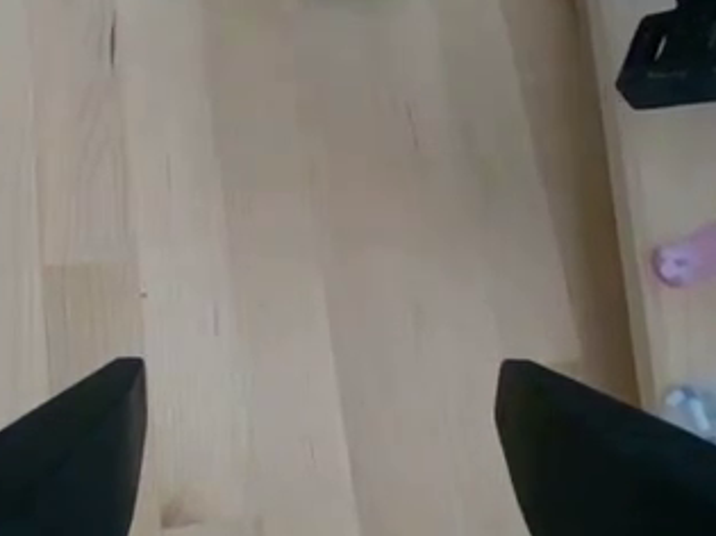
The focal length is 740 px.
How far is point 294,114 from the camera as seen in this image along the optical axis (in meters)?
0.411

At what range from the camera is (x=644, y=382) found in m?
0.388

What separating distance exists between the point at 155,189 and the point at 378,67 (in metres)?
0.151

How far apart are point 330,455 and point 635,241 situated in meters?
0.190

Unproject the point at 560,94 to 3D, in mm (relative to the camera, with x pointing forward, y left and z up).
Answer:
(468, -121, 106)

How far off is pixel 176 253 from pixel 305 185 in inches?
3.17

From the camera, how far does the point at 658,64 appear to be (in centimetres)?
30.4

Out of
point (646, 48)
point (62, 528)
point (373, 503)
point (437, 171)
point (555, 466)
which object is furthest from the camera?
point (437, 171)

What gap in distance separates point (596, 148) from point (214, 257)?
242 mm

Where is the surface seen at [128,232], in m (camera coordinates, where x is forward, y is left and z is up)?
(0.365, 0.117, 0.018)

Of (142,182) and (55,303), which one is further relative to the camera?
(142,182)

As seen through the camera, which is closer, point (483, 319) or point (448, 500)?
point (448, 500)

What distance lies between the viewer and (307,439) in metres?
0.367

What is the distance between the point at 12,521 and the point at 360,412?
0.326 m

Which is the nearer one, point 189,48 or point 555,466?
point 555,466

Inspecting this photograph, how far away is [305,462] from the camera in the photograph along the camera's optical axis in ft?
1.193

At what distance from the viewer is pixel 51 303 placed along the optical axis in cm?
34.5

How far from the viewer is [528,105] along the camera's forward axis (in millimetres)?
460

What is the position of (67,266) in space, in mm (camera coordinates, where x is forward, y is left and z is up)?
(351, 144, 1)

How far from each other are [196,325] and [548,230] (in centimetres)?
20.9

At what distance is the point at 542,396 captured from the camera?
0.314ft

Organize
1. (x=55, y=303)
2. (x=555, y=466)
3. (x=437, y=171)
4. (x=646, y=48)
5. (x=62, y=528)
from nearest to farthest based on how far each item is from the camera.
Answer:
(x=62, y=528)
(x=555, y=466)
(x=646, y=48)
(x=55, y=303)
(x=437, y=171)

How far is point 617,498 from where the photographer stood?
82 millimetres
